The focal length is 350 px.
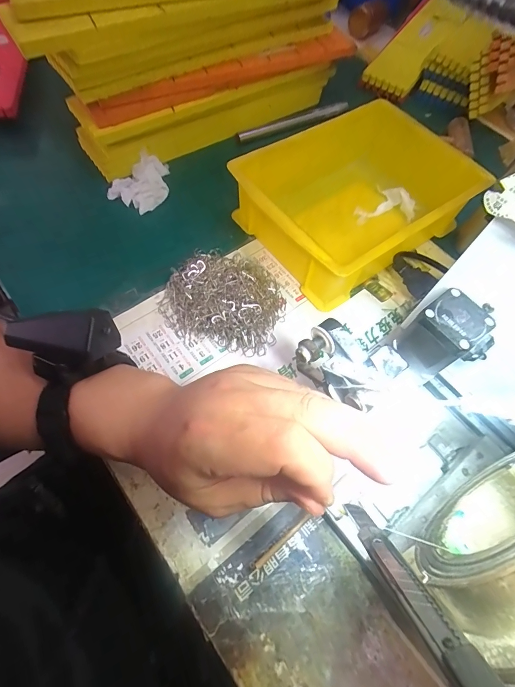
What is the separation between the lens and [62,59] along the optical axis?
0.332 meters

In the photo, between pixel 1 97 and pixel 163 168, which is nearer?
pixel 163 168

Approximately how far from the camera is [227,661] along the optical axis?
24.0cm

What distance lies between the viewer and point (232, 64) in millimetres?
416

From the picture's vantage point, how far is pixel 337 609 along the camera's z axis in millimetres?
258

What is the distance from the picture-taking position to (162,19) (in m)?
0.342

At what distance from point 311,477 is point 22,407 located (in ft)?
0.735

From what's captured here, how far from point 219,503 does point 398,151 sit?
478mm

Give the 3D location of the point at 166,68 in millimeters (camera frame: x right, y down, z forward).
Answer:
(-100, -303, 387)

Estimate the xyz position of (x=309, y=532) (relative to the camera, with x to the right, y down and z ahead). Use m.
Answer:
(0.041, 0.151, 0.280)

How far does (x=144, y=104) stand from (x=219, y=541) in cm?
45.9

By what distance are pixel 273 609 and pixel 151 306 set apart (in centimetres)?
28.3

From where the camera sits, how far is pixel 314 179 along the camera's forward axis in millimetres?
438

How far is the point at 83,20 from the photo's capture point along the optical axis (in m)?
0.321

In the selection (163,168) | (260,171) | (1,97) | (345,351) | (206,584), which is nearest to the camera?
(345,351)

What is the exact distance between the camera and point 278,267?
0.401m

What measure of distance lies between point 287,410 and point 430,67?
643 millimetres

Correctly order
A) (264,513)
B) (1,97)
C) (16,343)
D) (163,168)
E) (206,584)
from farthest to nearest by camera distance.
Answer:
(1,97)
(163,168)
(264,513)
(206,584)
(16,343)

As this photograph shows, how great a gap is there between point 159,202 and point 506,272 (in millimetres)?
361

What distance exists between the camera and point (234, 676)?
0.237 m

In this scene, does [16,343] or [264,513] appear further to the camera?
[264,513]

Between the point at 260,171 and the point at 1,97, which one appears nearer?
the point at 260,171

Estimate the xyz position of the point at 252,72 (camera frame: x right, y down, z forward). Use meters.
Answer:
(-0.006, -0.335, 0.434)
